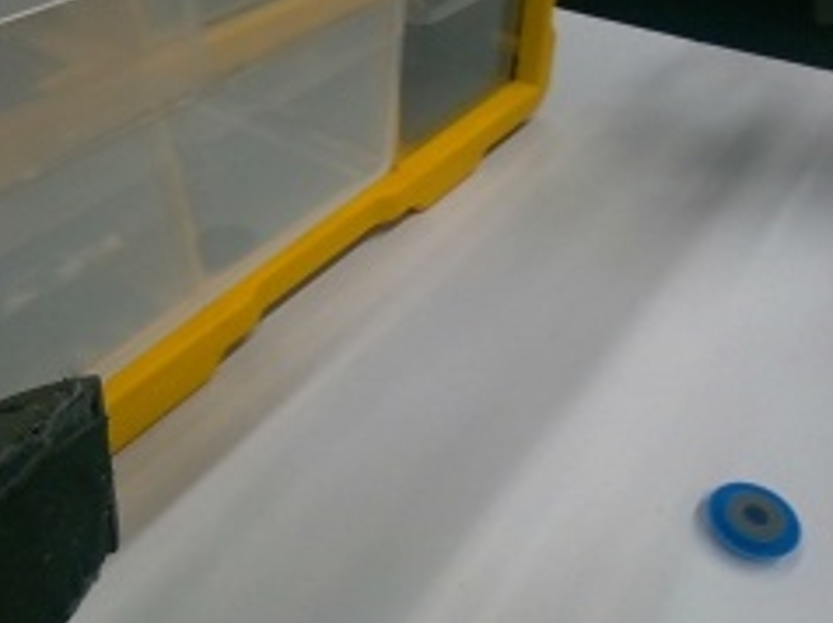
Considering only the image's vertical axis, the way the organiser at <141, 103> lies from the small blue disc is up.
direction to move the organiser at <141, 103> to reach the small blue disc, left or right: right
